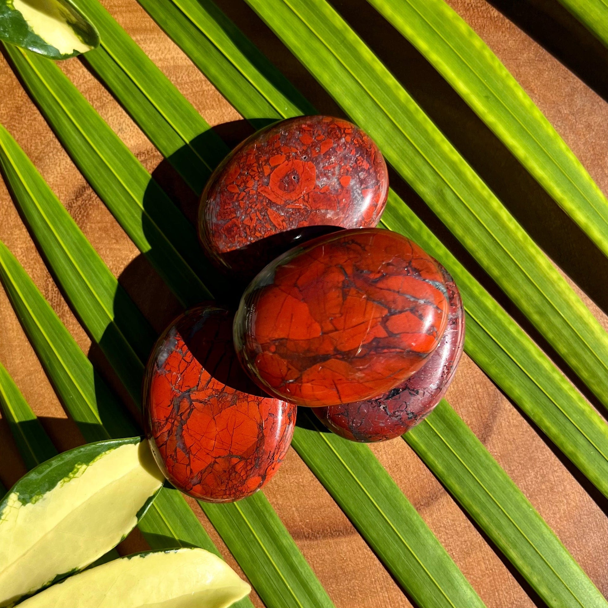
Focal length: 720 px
How far from the camera would you say the smooth oval gemstone at (342,317) is (m)?
0.196 m
To grasp the smooth oval gemstone at (342,317), what opening width is needed (m)?
0.046 m
